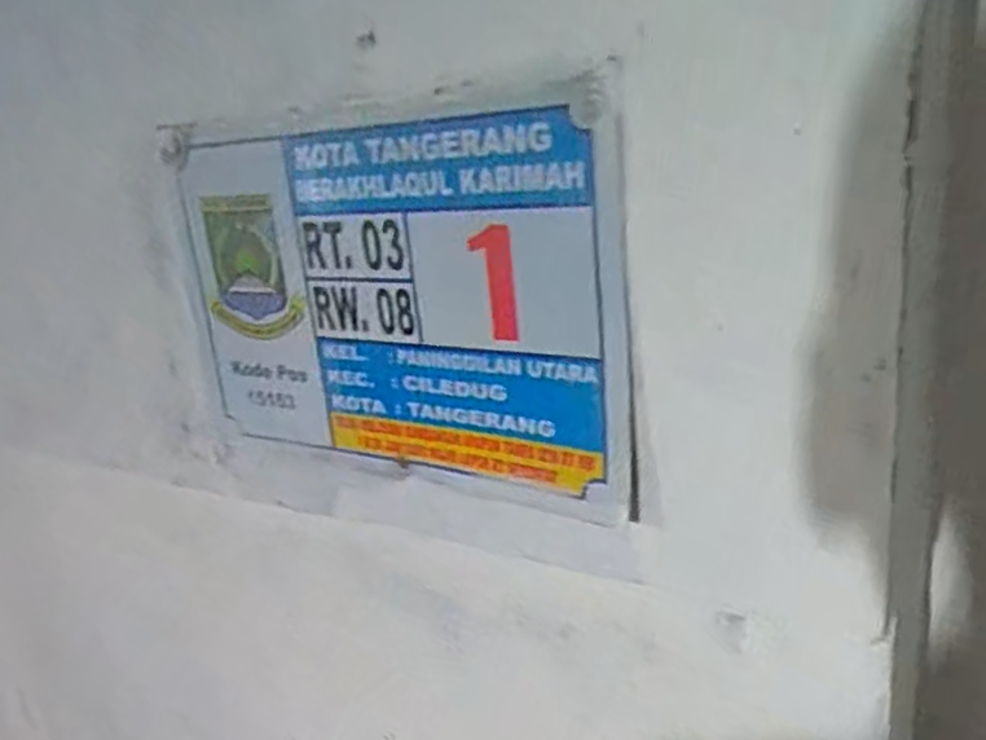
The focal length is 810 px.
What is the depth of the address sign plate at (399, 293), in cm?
36.2
